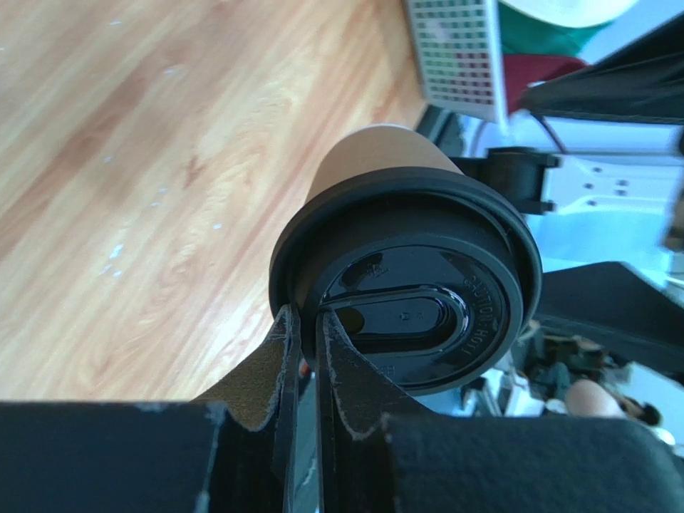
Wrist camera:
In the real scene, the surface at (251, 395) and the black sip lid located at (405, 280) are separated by 76 millimetres, point to point.
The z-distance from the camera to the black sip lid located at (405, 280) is 142 millimetres.
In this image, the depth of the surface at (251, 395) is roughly 77 millimetres.
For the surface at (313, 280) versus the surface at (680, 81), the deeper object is the surface at (680, 81).
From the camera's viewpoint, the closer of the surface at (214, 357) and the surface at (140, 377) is the surface at (140, 377).
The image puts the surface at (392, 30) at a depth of 494 millimetres.
